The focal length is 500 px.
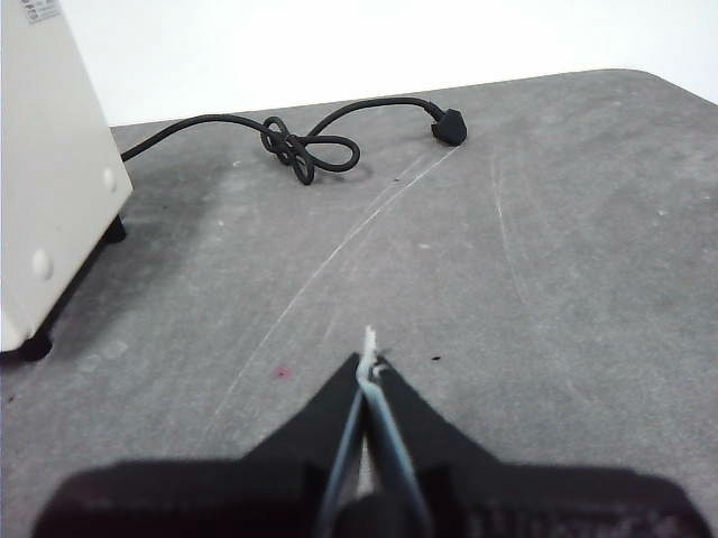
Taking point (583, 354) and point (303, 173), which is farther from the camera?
point (303, 173)

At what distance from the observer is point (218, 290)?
363 millimetres

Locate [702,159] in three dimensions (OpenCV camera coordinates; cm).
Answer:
(30.6, -9.9, 46.3)

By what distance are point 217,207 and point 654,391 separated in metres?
0.379

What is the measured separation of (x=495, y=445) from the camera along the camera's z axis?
23.9 centimetres

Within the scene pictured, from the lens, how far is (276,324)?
32.6 centimetres

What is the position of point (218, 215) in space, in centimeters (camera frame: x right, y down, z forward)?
(-13.6, -4.7, 46.1)

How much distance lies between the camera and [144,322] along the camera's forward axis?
1.115 feet

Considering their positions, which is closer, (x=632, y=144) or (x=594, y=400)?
(x=594, y=400)

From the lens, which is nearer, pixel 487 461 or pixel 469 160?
pixel 487 461

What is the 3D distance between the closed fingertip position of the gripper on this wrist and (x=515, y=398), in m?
0.153

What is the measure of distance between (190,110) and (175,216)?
322mm

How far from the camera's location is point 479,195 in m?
0.448

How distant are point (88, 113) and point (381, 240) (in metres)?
0.239

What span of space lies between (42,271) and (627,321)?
35.0cm

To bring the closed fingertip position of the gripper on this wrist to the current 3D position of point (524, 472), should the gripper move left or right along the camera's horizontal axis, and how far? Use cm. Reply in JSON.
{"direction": "right", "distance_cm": 1.8}

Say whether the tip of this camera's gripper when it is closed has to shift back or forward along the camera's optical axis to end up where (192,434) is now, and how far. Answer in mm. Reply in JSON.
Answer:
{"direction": "forward", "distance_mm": 126}

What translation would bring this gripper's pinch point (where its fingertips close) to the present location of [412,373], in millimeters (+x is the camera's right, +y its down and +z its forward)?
(25, 33, 147)

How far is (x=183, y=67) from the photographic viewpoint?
0.691m

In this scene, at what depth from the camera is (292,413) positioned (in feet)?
0.873

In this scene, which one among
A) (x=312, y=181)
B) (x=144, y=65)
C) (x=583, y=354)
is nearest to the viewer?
(x=583, y=354)

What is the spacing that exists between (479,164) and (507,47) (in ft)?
0.970

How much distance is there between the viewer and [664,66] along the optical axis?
2.368 feet

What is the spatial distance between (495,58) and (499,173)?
311 mm

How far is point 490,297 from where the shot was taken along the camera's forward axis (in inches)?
12.91

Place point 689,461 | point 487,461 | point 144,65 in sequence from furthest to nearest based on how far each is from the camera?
point 144,65 > point 689,461 > point 487,461

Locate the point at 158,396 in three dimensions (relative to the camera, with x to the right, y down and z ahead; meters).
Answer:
(-0.117, 0.072, 0.283)
